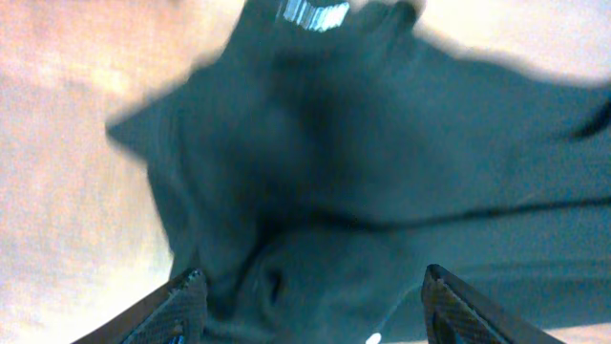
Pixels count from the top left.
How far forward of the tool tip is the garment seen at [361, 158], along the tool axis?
6.8 inches
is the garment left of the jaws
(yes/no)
No
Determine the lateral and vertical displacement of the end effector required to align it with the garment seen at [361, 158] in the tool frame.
Right by 1.8 inches / down by 1.3 inches
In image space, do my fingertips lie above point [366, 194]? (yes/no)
No
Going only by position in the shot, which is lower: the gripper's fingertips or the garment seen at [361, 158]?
The gripper's fingertips
